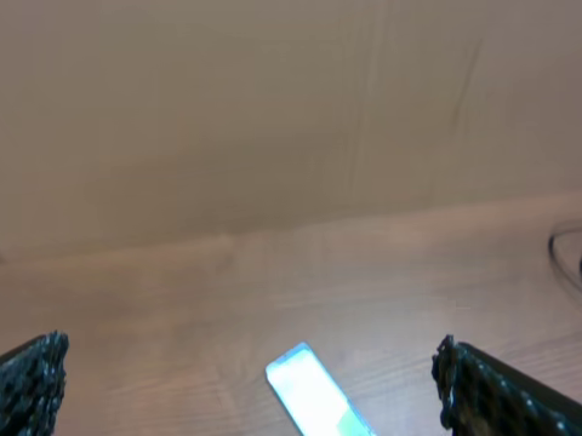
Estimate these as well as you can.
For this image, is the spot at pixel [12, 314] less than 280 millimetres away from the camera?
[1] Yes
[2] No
[2]

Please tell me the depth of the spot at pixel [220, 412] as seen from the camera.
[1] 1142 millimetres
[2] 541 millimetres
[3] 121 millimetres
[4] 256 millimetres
[2]

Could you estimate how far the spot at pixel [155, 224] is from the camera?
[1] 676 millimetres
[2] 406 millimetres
[1]

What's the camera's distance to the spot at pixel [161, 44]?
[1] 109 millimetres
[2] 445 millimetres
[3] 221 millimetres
[2]

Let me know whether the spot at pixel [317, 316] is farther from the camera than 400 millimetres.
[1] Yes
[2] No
[1]

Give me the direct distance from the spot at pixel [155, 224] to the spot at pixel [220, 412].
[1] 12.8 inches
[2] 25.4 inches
[1]

